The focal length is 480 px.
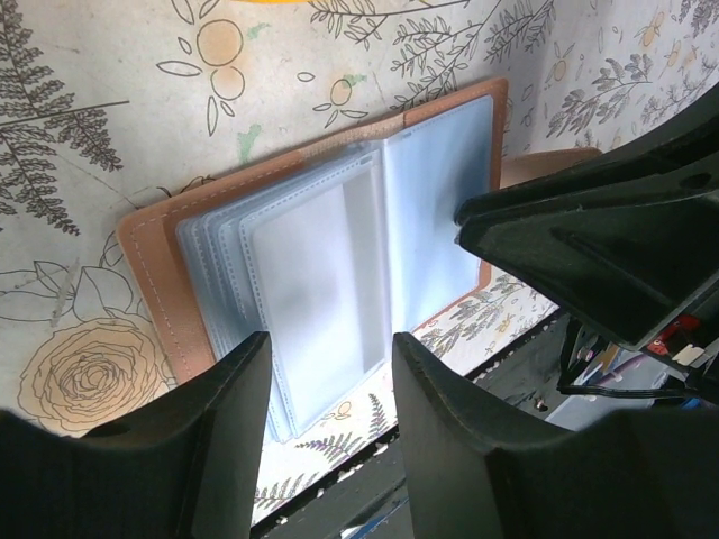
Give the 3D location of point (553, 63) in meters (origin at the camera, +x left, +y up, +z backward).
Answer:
(-0.089, 0.095, -0.225)

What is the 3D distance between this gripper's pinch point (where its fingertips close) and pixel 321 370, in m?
0.035

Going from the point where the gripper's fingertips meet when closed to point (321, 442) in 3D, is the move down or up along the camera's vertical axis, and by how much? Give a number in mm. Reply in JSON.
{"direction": "down", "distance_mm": 61}

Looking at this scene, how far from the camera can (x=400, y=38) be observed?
16.0cm

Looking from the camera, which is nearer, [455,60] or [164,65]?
[164,65]

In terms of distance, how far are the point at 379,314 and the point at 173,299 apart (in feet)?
0.275

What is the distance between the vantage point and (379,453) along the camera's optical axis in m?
0.263

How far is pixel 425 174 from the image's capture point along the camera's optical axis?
185 mm

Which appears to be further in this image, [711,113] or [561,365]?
[561,365]

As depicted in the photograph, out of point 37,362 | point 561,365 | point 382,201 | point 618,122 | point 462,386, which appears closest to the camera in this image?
point 462,386

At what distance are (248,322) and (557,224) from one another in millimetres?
117

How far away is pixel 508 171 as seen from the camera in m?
0.229

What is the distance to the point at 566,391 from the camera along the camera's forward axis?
0.392 m

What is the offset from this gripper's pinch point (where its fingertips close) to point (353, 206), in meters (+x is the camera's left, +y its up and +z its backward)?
(-0.006, 0.041, -0.013)

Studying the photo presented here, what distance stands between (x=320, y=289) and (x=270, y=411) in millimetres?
45

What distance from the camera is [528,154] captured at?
235mm

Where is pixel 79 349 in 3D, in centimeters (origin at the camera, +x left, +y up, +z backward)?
(7.7, -2.2, -12.9)

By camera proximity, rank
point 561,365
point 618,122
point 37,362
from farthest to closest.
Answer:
point 561,365
point 618,122
point 37,362

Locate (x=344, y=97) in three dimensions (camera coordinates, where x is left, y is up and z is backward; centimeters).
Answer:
(0.5, 5.5, -15.5)

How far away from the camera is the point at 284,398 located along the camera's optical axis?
16.7cm

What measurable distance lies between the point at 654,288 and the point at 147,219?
6.79 inches

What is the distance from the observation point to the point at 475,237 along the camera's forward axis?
0.192 metres

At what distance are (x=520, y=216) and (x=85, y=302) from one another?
14.7 centimetres

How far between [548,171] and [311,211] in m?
0.135

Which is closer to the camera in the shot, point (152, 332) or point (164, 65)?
point (164, 65)

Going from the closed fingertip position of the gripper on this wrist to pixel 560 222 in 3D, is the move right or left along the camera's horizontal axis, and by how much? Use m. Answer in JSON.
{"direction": "right", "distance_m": 0.081}

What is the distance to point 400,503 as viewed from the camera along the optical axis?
0.986 ft
